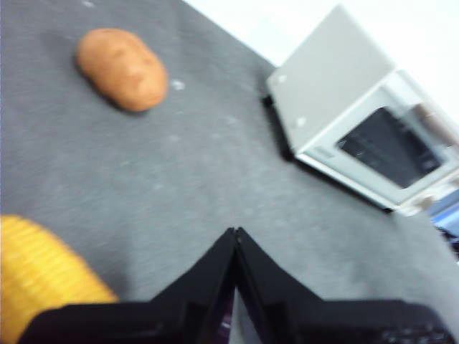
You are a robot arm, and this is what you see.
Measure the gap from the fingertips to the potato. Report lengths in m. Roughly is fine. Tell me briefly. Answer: About 0.24 m straight-line.
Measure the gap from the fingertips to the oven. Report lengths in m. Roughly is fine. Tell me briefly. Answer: About 0.39 m straight-line.
